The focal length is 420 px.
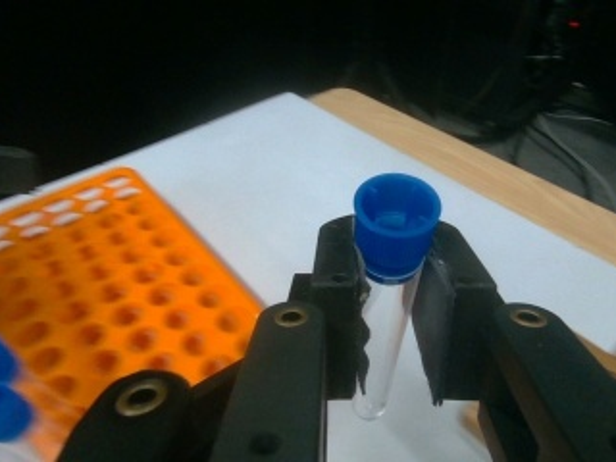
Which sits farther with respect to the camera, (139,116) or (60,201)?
(139,116)

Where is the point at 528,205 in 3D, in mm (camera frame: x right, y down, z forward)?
(224, -26, 406)

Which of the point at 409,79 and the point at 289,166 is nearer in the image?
the point at 289,166

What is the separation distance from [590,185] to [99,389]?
1.604 meters

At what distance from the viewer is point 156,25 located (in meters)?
1.017

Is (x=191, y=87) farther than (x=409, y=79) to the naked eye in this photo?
No

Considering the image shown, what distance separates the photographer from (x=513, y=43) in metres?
1.249

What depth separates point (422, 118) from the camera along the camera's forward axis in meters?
1.533

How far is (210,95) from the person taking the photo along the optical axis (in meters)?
1.220

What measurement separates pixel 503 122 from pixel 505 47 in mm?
328

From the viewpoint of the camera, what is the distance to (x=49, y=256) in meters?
0.294

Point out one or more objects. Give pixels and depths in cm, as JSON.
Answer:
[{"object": "blue-capped test tube", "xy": [389, 289], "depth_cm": 8.0}]

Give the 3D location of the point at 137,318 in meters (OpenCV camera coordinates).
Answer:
(-0.101, 0.052, 0.258)

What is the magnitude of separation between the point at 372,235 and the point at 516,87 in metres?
1.647

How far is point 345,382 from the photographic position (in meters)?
0.085

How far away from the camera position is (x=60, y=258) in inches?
11.46

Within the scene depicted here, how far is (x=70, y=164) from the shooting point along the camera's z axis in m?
1.038

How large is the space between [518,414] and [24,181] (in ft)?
0.871
